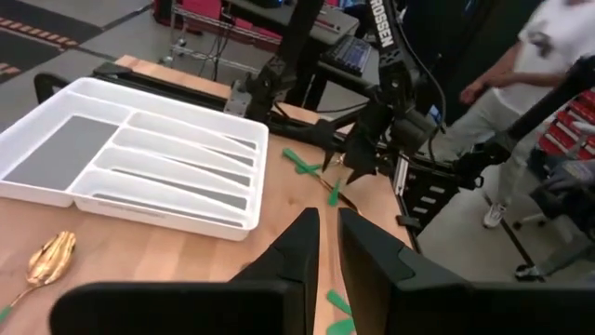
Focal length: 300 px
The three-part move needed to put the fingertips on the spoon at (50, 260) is 30.7cm left, 16.6cm down and 19.9cm forward.
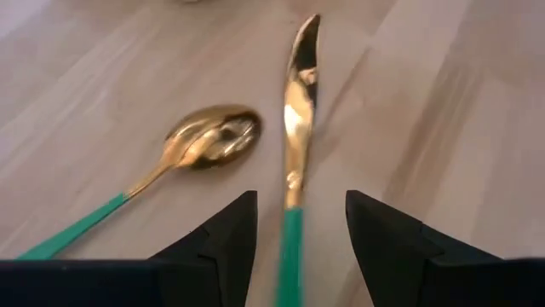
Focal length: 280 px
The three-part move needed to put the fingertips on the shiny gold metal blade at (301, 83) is 0.5cm right, 4.0cm up and 6.5cm forward.
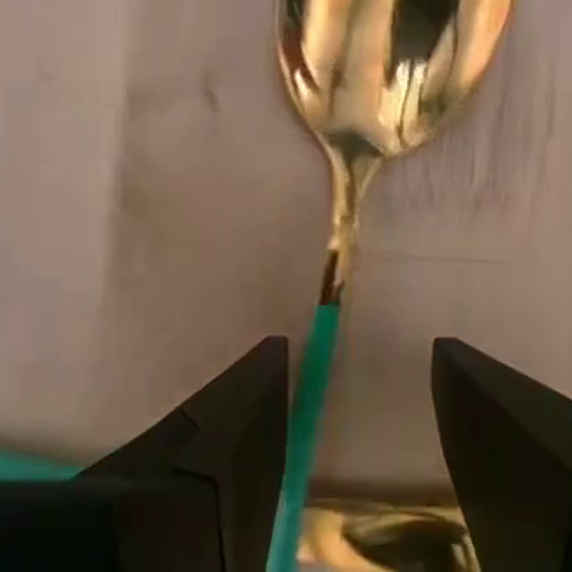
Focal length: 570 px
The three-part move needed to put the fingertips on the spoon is 0.3cm right, 6.4cm up and 1.5cm forward.
